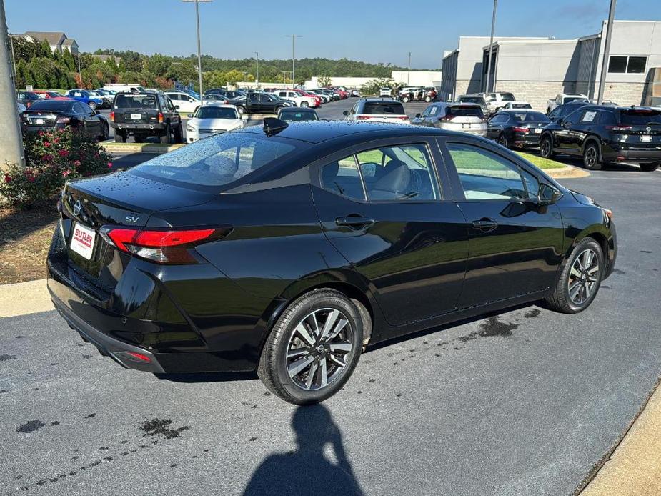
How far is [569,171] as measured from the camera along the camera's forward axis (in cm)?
1537

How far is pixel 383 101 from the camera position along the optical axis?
18703 mm

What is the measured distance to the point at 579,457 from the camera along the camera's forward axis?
124 inches

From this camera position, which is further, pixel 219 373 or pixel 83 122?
pixel 83 122

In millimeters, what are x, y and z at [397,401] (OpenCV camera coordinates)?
(428, 977, 3697)

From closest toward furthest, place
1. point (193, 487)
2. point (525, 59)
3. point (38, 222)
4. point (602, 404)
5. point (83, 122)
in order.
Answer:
point (193, 487), point (602, 404), point (38, 222), point (83, 122), point (525, 59)

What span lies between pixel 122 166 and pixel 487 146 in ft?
36.9

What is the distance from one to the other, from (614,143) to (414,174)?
1359cm

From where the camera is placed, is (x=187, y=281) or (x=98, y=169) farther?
(x=98, y=169)

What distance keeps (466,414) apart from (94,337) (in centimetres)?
224

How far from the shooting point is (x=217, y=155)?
13.1 ft

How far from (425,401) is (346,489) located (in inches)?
40.9

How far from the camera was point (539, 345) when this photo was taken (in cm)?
464

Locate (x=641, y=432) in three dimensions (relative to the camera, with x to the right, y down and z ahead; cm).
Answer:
(181, 107, 338)

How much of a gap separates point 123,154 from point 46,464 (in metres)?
15.5

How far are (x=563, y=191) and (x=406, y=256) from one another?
2086 mm

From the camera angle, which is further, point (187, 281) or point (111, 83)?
point (111, 83)

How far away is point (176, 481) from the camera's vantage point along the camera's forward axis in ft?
9.37

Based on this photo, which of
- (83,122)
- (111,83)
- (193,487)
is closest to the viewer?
(193,487)

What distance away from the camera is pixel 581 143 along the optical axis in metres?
16.8

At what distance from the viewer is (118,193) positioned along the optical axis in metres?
3.41

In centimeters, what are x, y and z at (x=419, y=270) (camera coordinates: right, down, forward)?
(60, 15, 393)

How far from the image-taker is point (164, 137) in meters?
21.2
